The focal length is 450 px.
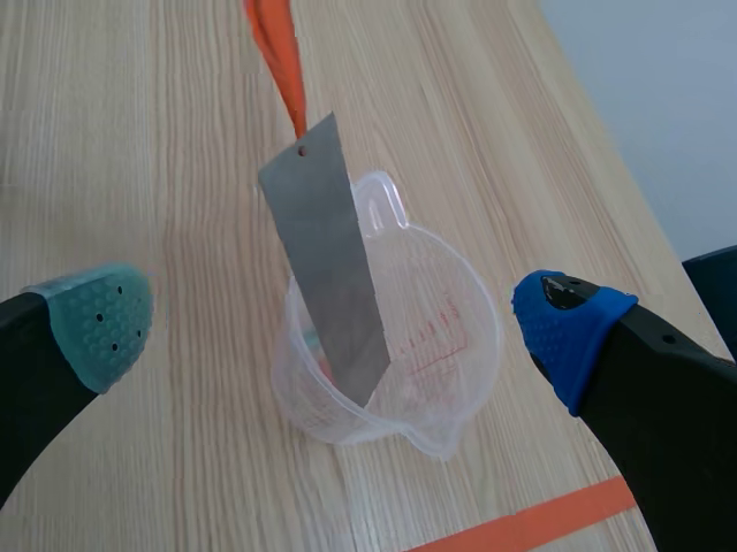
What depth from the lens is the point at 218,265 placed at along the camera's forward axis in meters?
0.252

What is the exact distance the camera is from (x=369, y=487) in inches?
9.05

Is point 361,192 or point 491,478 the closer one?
point 361,192

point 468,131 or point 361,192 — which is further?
point 468,131

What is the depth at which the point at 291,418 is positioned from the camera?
220mm

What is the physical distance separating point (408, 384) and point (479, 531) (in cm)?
8.6

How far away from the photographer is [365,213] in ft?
0.684

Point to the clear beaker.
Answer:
(443, 345)

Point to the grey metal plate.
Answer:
[328, 288]

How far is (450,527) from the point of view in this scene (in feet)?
0.775

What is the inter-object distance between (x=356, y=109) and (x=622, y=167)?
1.030ft

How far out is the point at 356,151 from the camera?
0.335 meters

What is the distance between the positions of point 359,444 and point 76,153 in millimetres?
224

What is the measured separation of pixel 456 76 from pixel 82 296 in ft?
1.375

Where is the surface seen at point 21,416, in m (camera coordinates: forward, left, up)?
(0.078, 0.063, -0.025)

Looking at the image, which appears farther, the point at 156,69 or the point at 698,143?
the point at 698,143

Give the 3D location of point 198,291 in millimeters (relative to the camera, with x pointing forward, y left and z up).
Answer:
(241, 95, -10)

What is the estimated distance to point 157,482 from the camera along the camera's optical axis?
0.640 ft

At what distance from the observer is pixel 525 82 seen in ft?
1.588
